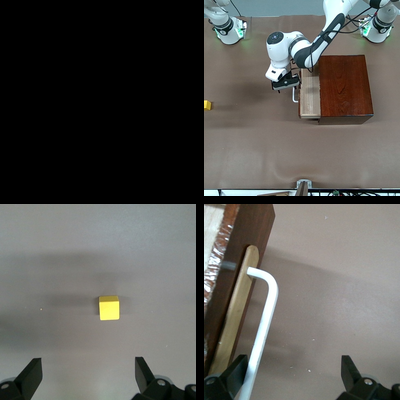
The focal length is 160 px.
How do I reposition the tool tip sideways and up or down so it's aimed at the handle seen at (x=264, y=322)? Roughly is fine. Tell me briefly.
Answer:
It needs 2 cm to the left and 5 cm up.
